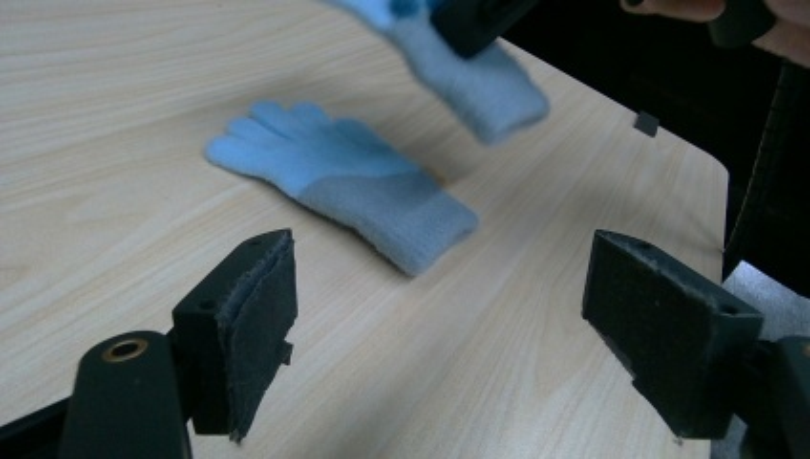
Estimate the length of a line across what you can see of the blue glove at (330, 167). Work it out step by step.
Physical span ≈ 12.9 cm
Edges: (245, 119), (458, 240)
Span in pixels = sqrt((458 - 245)^2 + (240 - 119)^2) = 245 px
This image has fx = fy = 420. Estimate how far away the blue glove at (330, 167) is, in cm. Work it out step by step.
Depth = focal length * physical span / span in pixels = 420 * 12.9 / 245 = 22.1 cm
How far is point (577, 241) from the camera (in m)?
0.239
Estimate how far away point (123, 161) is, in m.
0.185
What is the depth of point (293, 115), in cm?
23.3
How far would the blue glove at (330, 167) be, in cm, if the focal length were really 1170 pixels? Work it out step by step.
Depth = focal length * physical span / span in pixels = 1170 * 12.9 / 245 = 61.6 cm
